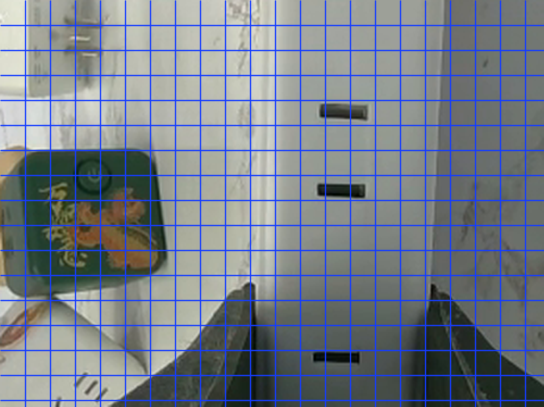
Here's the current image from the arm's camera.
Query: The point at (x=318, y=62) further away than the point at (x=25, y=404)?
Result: No.
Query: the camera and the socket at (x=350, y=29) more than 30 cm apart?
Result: No.
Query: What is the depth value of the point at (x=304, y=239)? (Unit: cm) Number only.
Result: 12.5
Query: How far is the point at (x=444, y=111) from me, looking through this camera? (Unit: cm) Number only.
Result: 17.6
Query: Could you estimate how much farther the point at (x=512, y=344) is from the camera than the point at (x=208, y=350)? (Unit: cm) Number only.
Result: 5.0
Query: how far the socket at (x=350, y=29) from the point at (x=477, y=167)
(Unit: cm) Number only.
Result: 6.2
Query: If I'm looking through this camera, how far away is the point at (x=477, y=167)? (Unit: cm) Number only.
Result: 16.7
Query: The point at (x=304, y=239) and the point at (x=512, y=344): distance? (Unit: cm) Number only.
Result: 6.5
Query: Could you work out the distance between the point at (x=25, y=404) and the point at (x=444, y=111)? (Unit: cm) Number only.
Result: 24.7
